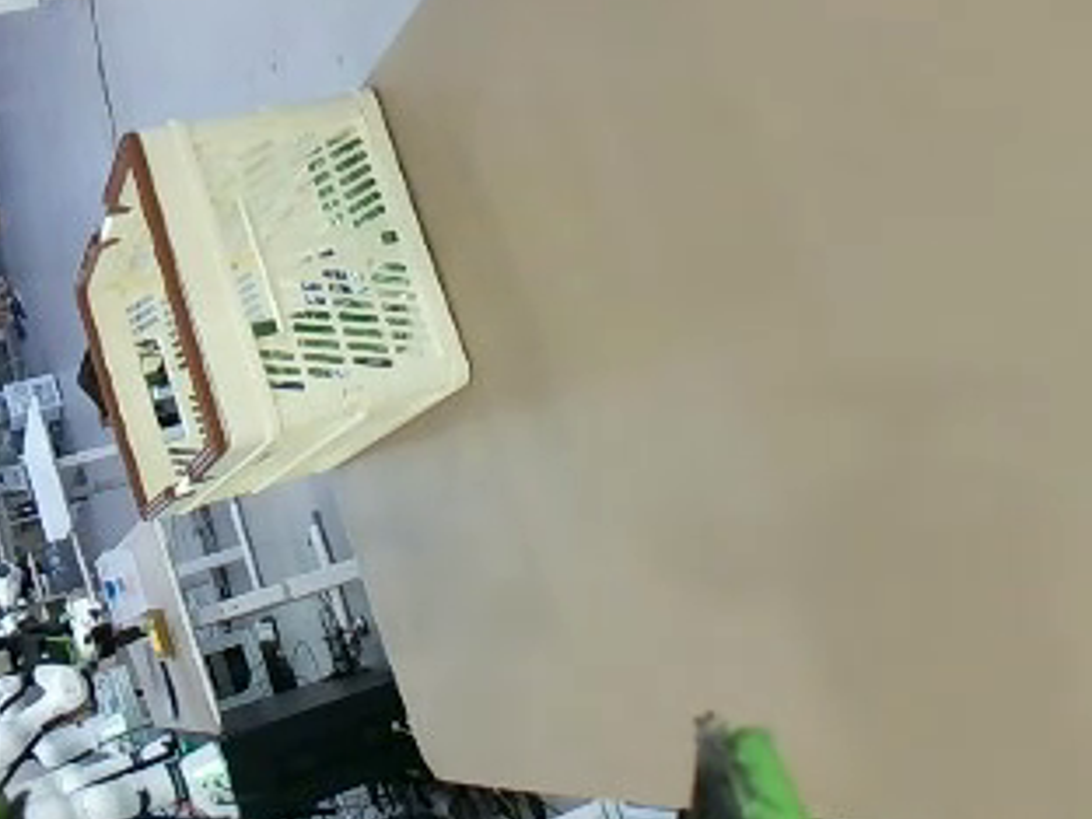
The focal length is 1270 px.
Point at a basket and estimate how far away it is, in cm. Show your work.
Location: (264, 309)
Endpoints: (206, 123), (313, 471)
Size in pixels = √((313 − 206)² + (471 − 123)²) = 364 px
Physical size ≈ 28.4 cm
Depth = focal length × physical size ÷ size in pixels = 1270 × 28.4 ÷ 364 = 99.1 cm
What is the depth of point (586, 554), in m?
0.88
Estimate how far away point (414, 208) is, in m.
0.97
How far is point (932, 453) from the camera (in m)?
0.55
